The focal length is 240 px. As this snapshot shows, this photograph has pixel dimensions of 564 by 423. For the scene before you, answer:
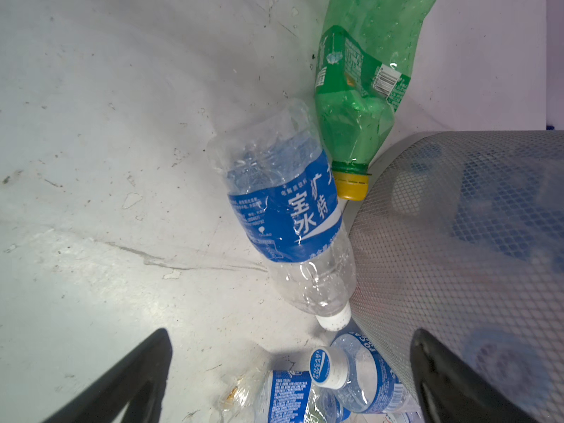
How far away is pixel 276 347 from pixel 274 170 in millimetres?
185

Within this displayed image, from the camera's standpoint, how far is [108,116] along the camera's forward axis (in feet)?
0.436

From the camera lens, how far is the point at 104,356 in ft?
0.564

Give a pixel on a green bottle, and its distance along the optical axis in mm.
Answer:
[354, 106], 141 mm

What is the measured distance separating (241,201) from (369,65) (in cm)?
12.1

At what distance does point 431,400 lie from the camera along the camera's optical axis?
8.2 centimetres

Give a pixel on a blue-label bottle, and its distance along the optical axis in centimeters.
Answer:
[287,216], 12.1 centimeters

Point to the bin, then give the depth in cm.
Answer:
(491, 238), 11.5 cm

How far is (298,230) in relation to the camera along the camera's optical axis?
0.125 m

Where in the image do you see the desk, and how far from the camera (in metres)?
(70, 183), 0.136 metres

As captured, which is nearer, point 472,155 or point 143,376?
point 143,376

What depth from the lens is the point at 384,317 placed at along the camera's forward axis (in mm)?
170

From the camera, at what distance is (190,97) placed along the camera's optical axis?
144 millimetres

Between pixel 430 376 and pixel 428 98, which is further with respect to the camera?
pixel 428 98

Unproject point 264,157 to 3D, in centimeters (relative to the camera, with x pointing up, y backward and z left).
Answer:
(2.4, -11.2, 0.8)

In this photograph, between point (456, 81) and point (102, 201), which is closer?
point (102, 201)

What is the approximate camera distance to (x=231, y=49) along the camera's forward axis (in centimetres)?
14.5

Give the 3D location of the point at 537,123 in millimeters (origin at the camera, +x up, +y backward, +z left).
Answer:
(110, -300, -342)

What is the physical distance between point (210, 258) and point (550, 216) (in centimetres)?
19.3

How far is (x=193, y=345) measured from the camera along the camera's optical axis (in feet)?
0.645

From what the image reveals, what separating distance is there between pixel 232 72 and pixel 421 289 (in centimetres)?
17.1
